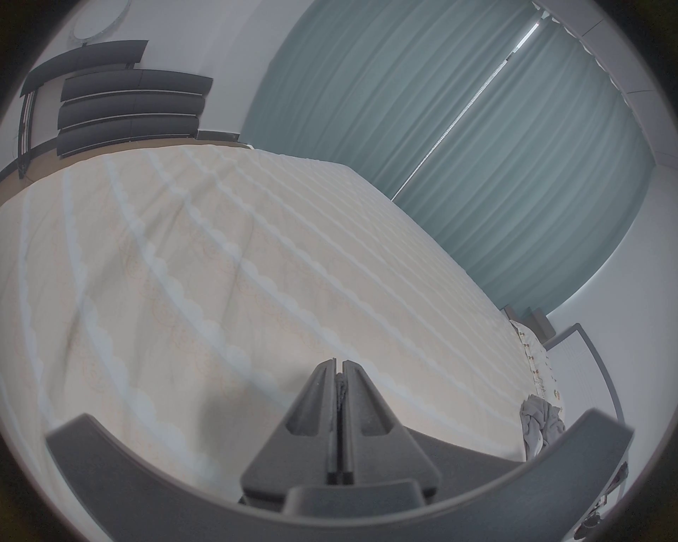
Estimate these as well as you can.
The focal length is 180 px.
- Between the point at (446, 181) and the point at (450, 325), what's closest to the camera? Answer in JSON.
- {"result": "point at (450, 325)"}
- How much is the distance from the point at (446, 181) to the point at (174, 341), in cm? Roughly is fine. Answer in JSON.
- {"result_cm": 145}
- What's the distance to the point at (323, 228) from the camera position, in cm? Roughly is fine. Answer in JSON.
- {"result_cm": 34}
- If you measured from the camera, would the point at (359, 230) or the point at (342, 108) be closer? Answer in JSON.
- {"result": "point at (359, 230)"}
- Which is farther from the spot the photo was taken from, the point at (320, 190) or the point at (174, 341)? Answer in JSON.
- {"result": "point at (320, 190)"}
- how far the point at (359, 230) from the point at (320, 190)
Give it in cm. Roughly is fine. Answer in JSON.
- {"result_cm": 17}
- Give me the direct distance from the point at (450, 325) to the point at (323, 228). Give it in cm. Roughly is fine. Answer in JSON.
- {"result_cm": 36}
